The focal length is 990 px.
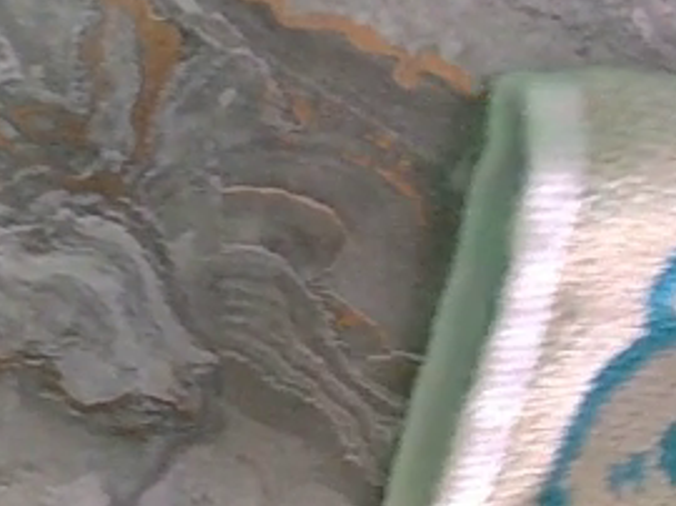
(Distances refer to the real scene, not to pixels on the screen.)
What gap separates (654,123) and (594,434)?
0.132ft

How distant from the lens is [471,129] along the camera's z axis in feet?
0.407

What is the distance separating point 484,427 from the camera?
0.128 meters

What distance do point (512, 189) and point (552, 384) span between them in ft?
0.084

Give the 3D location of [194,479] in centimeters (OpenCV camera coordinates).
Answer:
(-1.8, 2.8, 12.2)

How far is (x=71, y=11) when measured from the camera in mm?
111

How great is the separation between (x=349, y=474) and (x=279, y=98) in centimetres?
4.8

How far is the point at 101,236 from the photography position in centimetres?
11.6

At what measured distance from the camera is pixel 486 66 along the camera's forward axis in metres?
0.124

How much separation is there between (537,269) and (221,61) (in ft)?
0.153

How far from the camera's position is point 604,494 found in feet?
0.440

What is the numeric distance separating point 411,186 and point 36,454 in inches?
2.23

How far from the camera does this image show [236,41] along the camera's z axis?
0.116m

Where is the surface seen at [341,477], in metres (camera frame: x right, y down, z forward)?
(0.000, 0.028, 0.126)

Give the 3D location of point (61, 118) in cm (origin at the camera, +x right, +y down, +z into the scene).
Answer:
(-3.3, -1.6, 11.3)

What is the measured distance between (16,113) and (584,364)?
0.254ft

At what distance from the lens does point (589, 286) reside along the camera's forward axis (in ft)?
0.420

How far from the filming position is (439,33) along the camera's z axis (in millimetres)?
122
